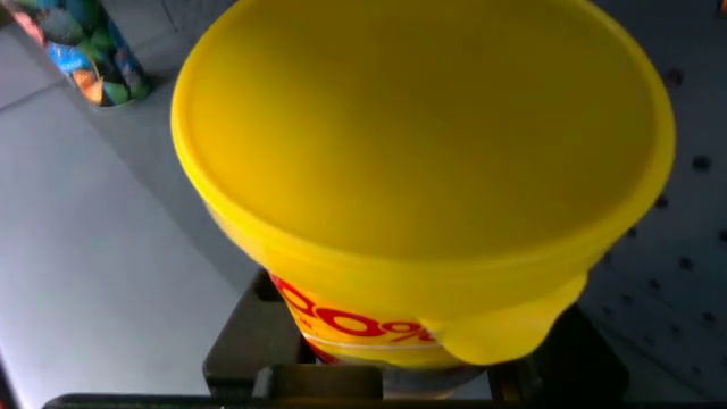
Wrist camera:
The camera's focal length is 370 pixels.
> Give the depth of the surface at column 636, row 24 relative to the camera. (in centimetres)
Approx. 13 centimeters
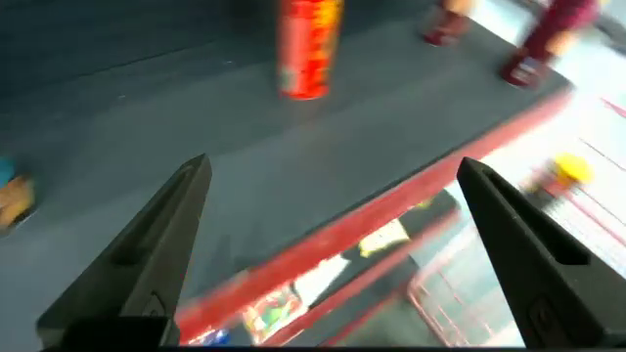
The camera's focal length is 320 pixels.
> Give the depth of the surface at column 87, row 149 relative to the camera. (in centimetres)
Approx. 37 centimeters
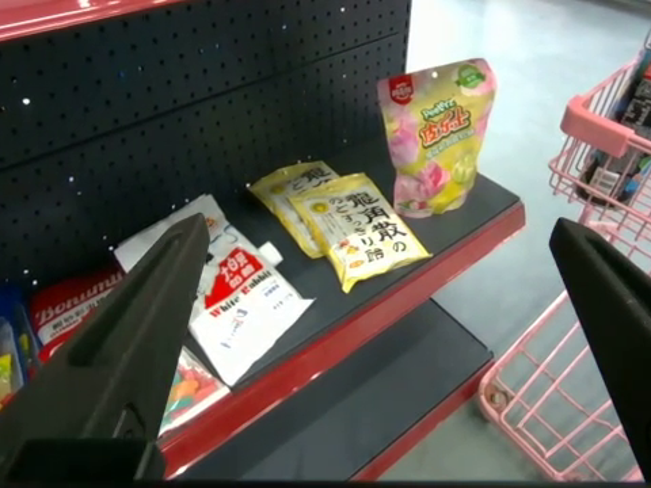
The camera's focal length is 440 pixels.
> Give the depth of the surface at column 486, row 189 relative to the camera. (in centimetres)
Approx. 68 centimeters
